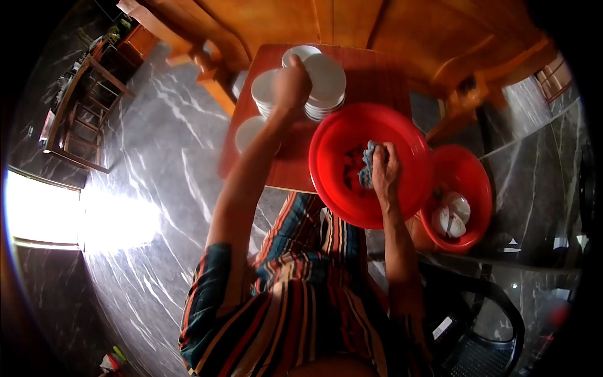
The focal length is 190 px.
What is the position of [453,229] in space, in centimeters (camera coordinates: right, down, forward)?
(49.7, 13.3, 47.3)

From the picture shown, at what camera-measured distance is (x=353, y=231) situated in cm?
52.8

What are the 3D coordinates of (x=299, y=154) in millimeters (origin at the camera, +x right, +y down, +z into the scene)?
(-4, -96, 539)

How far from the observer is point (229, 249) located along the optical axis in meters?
0.236

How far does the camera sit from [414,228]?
2.008 feet

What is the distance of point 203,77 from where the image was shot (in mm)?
722

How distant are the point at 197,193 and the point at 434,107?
61.87 inches

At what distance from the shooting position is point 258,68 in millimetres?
593

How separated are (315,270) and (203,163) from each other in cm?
95.9

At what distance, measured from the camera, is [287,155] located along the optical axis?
21.03 inches

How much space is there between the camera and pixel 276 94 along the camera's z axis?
0.312m

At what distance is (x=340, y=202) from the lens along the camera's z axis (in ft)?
1.307

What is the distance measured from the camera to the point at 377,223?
375 mm

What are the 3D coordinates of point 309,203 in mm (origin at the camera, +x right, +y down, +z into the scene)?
(24, 41, 560)
